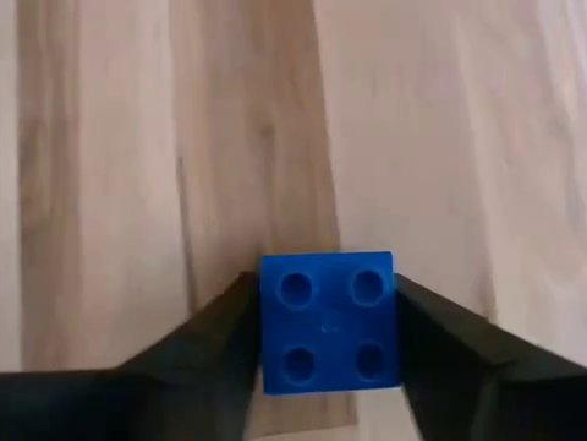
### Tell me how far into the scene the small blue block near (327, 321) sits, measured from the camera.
0.086 m

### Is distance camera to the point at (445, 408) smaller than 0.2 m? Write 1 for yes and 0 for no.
1

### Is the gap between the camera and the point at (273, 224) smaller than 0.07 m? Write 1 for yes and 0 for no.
0

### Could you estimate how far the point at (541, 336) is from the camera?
0.112 m

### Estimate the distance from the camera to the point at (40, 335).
0.101 m

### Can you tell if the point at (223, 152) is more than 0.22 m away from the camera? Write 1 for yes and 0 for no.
0

